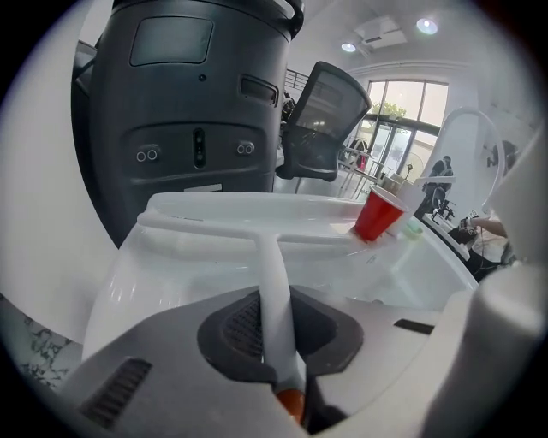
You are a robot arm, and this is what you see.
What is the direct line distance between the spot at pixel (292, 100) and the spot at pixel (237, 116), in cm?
230.2 cm

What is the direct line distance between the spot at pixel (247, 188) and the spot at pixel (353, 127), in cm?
81.3 cm

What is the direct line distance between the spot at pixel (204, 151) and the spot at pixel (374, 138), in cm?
608.5 cm

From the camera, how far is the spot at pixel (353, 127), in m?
0.644 m

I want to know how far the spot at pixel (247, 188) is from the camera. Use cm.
38.9 cm

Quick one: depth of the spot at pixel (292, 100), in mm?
1694 mm

